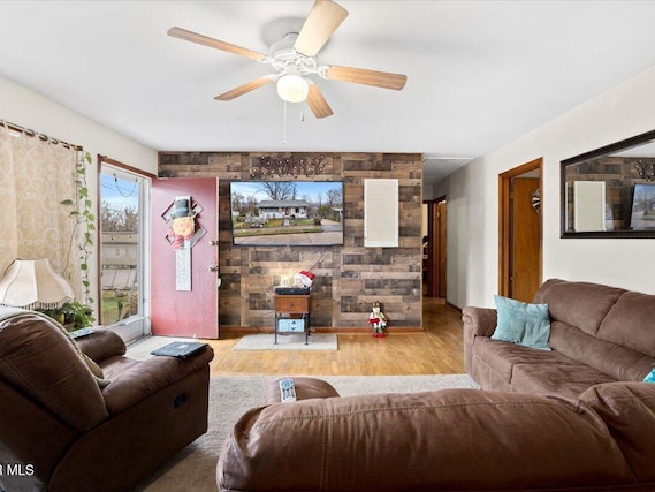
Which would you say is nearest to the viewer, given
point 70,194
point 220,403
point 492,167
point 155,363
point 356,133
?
point 155,363

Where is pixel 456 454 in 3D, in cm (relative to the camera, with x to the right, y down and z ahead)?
(23, 37, 60)

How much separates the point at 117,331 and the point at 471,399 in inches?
174

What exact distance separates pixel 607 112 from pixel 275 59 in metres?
2.62

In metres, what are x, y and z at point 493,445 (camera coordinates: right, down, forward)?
(0.30, 0.36, 0.61)

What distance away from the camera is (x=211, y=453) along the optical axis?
2034mm

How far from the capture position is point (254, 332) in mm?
4721

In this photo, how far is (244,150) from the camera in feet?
15.3

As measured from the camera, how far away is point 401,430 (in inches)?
24.5

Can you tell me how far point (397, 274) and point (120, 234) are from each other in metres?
3.61

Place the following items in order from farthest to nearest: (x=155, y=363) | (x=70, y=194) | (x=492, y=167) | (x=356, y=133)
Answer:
(x=492, y=167) → (x=356, y=133) → (x=70, y=194) → (x=155, y=363)

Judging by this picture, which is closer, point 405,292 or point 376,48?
point 376,48

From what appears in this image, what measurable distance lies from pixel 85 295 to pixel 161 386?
7.39ft

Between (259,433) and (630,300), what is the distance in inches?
102

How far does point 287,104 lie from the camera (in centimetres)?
306

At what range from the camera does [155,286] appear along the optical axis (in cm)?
456

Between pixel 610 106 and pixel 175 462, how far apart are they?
12.9 ft

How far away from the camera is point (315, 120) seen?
3.44m

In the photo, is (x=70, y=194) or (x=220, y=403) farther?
(x=70, y=194)

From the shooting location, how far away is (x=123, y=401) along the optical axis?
1.55m

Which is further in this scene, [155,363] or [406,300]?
[406,300]

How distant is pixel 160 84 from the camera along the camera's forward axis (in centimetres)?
269

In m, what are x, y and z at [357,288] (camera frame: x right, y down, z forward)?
(0.43, 0.59, 4.72)
